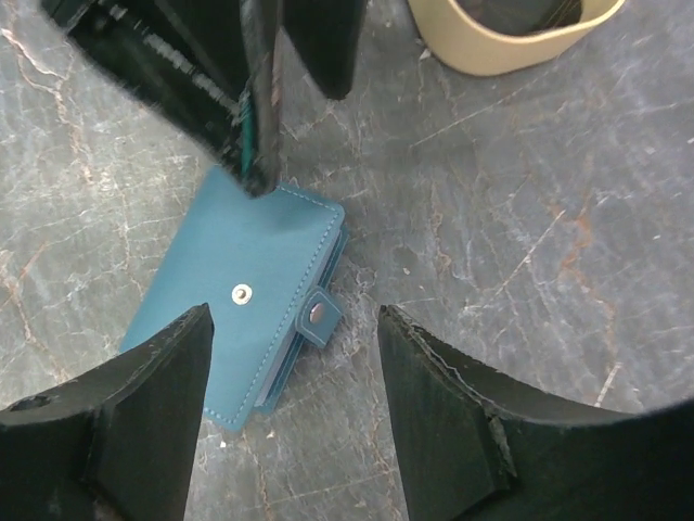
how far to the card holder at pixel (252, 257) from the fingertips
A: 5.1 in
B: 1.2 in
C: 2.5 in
C: 2.5 in
